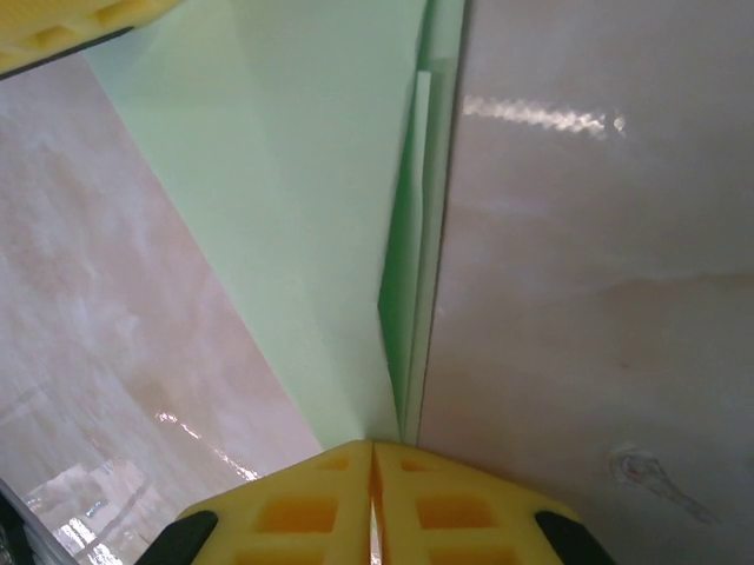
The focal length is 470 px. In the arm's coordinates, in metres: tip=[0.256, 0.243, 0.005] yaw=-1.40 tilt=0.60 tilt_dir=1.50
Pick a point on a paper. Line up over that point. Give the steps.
Paper: at (265, 111)
Where the gripper would land: (380, 462)
Gap right in the image ≈ -0.021 m
Gap up in the image ≈ 0.067 m
Image right, in the arm's axes = (cos(yaw), sin(yaw)) = (cos(-1.40), sin(-1.40)) = (0.170, -0.985)
Image up, in the arm's axes = (-sin(yaw), cos(yaw)) = (0.985, 0.170)
Move = gap right * image right + gap up * image up = -0.021 * (0.170, -0.985) + 0.067 * (0.985, 0.170) = (0.062, 0.032) m
Target = tip + move = (0.256, 0.243) + (0.062, 0.032) = (0.318, 0.275) m
Distance to move = sqrt(0.062^2 + 0.032^2) = 0.070 m
Lined up to begin with (within 0.02 m)? 0.070 >= 0.02, so no
